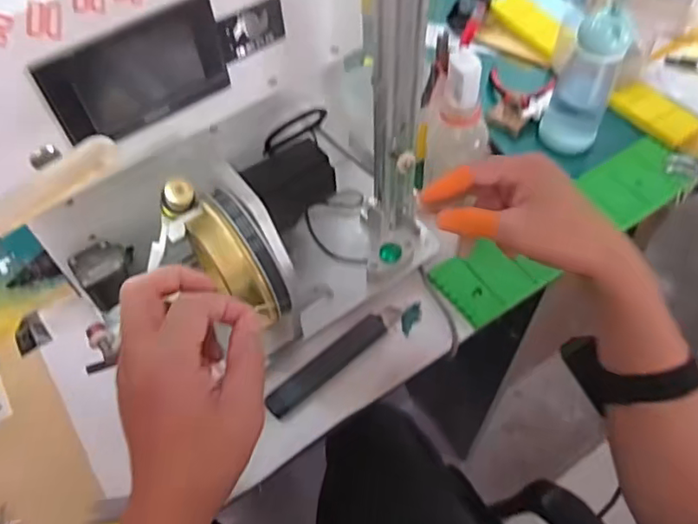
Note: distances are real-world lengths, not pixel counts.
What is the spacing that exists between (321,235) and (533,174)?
0.919 feet

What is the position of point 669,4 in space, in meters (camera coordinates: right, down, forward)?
(0.461, -0.370, 0.854)

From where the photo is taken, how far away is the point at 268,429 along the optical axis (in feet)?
1.84

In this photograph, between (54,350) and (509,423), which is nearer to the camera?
(54,350)

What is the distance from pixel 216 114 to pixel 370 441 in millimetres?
471

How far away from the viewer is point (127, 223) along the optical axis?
60.4cm

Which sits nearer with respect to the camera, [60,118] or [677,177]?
[60,118]

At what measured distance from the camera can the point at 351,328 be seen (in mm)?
611

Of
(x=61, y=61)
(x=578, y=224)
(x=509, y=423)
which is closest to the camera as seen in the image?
(x=61, y=61)

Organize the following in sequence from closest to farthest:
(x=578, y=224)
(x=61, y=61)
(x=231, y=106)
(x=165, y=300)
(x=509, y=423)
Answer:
1. (x=165, y=300)
2. (x=61, y=61)
3. (x=578, y=224)
4. (x=231, y=106)
5. (x=509, y=423)

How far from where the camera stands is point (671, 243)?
5.124 feet

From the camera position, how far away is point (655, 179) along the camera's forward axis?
2.330 feet

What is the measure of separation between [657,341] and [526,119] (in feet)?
1.36

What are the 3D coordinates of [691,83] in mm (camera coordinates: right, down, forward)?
(483, -252, 840)

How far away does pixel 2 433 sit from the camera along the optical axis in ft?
1.89

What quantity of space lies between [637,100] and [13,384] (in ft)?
2.77

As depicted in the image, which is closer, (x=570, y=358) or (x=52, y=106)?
(x=52, y=106)

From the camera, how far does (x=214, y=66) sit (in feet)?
1.55

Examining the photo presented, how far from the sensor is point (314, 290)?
0.62m

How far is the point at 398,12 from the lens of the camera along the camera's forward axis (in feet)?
1.45

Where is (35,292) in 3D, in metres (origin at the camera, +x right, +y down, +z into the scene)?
(-0.359, 0.035, 0.657)

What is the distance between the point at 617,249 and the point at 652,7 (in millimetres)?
594

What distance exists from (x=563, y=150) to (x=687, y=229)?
101.2 centimetres
